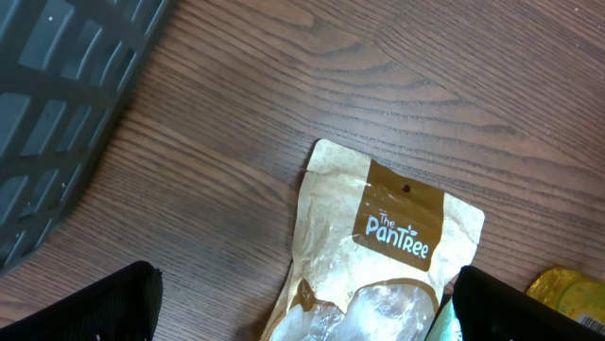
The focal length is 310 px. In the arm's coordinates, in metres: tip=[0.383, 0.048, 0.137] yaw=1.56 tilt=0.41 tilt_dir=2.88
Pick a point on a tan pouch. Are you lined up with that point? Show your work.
Tan pouch: at (388, 233)
Spot straight below the gripper: (282, 204)
Gap right in the image ~ 0.073 m
Gap up in the image ~ -0.017 m
Image right, in the arm's axes = (cos(yaw), sin(yaw)) = (cos(1.56), sin(1.56)) = (0.011, 1.000)
Image up, in the arm's axes = (-sin(yaw), cos(yaw)) = (-1.000, 0.011)
Move = gap right * image right + gap up * image up = 0.073 * (0.011, 1.000) + (-0.017) * (-1.000, 0.011) = (0.018, 0.073) m
Target = tip + move = (0.383, 0.048) + (0.018, 0.073) = (0.401, 0.121) m
Length of the move = sqrt(0.018**2 + 0.073**2) = 0.075 m
Lined up (within 0.02 m)? 0.075 >= 0.02, so no
